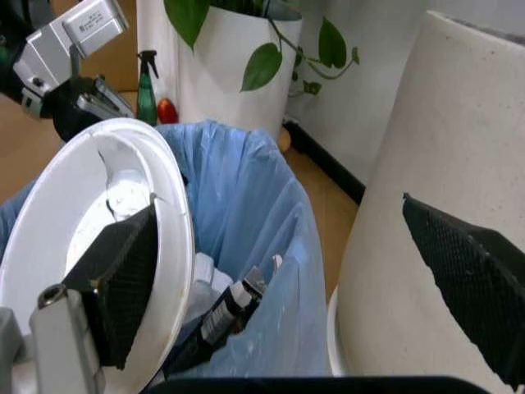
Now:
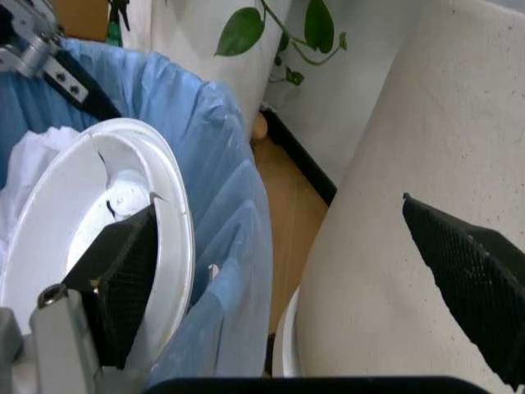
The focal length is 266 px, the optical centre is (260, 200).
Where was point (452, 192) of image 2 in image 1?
[460, 190]
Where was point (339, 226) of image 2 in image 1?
[368, 228]
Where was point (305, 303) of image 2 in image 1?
[344, 301]
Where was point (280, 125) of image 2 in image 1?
[303, 134]
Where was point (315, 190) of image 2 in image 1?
[343, 191]
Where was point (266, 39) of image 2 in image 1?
[283, 63]
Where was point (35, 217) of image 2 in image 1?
moved
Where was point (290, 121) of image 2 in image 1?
[312, 128]
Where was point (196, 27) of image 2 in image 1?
[220, 67]
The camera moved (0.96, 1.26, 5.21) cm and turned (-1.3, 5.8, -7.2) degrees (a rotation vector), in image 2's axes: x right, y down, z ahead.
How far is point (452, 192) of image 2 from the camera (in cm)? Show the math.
Same point in image 1: (460, 190)
Lens distortion: small
Without the rotation = (460, 190) rotated by (1.3, -5.8, 7.2) degrees = (421, 207)
Parallax in x = 421 − 452 = -31 px
Pixels from centre = 421 − 260 = 161 px
Depth = (focal length × move right − pixels from centre × move ahead) / parallax = (266 × 0.96 − 161 × 5.21) / (-31) = (255.36 − 838.81) / (-31) = -583.45 / (-31) = 18.8 cm
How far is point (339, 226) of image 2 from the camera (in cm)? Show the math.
Same point in image 1: (368, 228)
Lens distortion: small, but non-square pixels can throw off triangulation
Depth ≈ 32.2 cm
